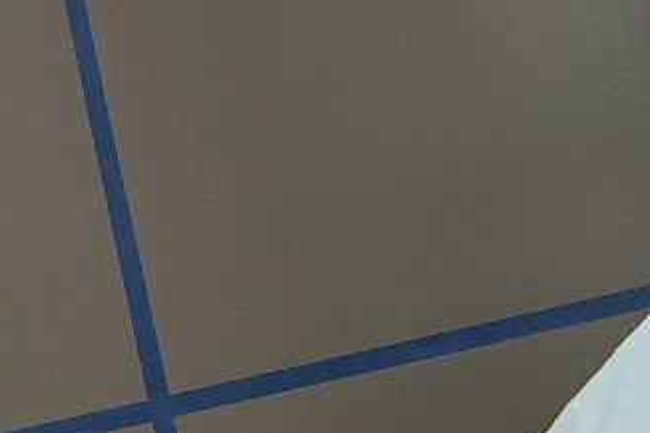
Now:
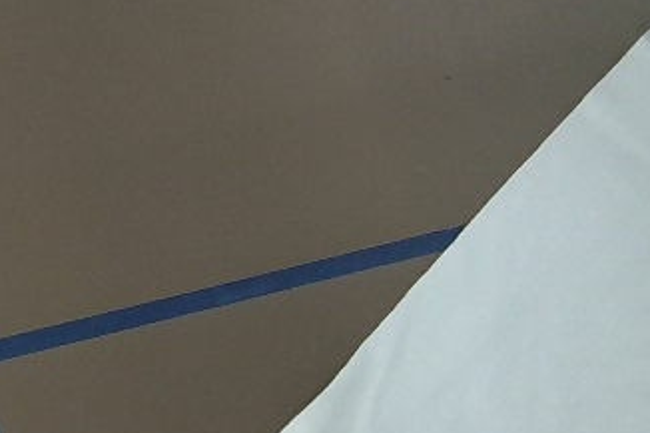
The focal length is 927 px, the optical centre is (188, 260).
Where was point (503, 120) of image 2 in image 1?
out of view
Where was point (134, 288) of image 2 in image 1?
[325, 341]
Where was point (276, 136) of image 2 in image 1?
[471, 185]
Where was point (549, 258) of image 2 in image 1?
out of view
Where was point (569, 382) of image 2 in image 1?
out of view
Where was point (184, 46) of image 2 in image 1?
[374, 93]
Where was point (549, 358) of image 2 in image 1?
out of view
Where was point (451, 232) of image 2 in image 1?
out of view
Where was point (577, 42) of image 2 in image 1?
out of view
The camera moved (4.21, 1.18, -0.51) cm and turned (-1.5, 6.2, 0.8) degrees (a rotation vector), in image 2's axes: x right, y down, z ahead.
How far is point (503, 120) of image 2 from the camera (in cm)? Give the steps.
Same point in image 1: out of view, so can't triangulate
Estimated depth: about 46.3 cm
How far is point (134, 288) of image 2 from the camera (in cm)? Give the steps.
Same point in image 1: (325, 341)
Lens distortion: small
Corrected for the turn = (325, 341) rotated by (1.5, -6.2, -0.8) degrees = (224, 315)
Shift in x = 224 - 134 = 90 px
Pixels from centre = 224 - 188 = 36 px
Depth = (focal length * move right - pixels from centre * move ahead) / shift = (927 * 4.21 - 36 * (-0.51)) / 90 = (3902.67 - (-18.36)) / 90 = 3921.03 / 90 = 43.6 cm
